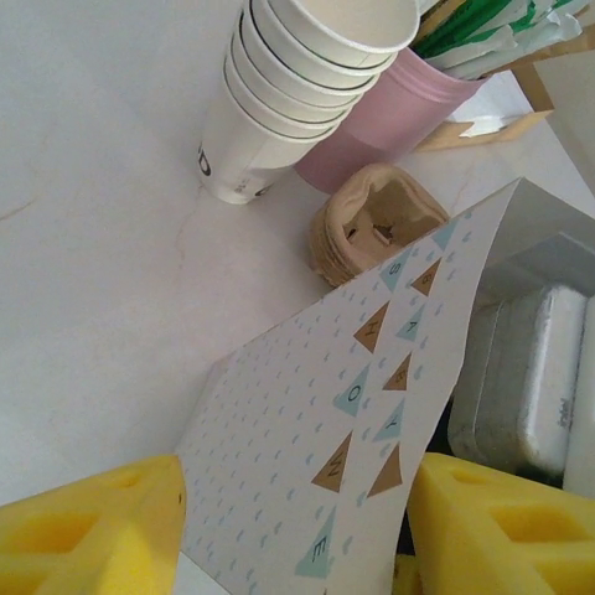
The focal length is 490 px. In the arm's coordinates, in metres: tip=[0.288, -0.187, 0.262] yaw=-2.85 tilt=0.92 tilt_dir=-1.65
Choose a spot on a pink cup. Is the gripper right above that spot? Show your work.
Pink cup: pixel (413, 98)
Where the gripper would land: (129, 493)
Gap right in the image ~ 0.145 m
Gap up in the image ~ 0.250 m
Image right, in the arm's axes = (cos(yaw), sin(yaw)) = (cos(-2.85), sin(-2.85)) = (-0.958, -0.287)
Image up, in the arm's axes = (-sin(yaw), cos(yaw)) = (0.287, -0.958)
Move = gap right * image right + gap up * image up = 0.145 * (-0.958, -0.287) + 0.250 * (0.287, -0.958) = (-0.067, -0.281) m
Goal = tip + move = (0.288, -0.187) + (-0.067, -0.281) = (0.221, -0.468) m
Length of the move = sqrt((-0.067)**2 + (-0.281)**2) = 0.289 m
Lined up (within 0.02 m)? 0.289 >= 0.02, so no
